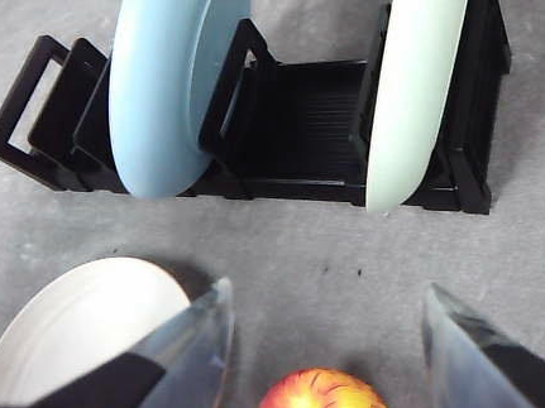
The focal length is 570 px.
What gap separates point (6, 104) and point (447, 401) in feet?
1.594

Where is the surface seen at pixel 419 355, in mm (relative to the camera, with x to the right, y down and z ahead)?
(85, 88, 327)

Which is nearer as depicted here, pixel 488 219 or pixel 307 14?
pixel 488 219

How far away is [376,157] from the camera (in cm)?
24.7

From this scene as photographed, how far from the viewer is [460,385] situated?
100mm

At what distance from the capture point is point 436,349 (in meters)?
0.113

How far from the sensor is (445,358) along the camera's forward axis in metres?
0.108

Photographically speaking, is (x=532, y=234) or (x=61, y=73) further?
(x=61, y=73)

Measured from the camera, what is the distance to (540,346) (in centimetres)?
29.7

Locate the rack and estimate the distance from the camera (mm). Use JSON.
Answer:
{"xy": [293, 129], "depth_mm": 440}

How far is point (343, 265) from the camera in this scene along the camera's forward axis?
1.231 feet

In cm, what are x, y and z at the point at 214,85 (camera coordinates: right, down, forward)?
(-3.9, -8.0, 38.9)

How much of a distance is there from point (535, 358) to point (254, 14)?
48.4cm

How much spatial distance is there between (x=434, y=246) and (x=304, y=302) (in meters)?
0.093

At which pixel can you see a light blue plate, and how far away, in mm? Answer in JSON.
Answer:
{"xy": [173, 60], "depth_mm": 306}

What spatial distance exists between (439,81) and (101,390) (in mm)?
192

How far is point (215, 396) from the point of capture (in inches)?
4.57

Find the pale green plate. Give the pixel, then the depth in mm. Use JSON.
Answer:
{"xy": [425, 39], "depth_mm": 216}

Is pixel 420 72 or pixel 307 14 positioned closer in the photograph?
pixel 420 72

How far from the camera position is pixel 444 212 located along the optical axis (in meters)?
0.356

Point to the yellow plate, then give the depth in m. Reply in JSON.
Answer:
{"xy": [79, 324], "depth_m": 0.458}
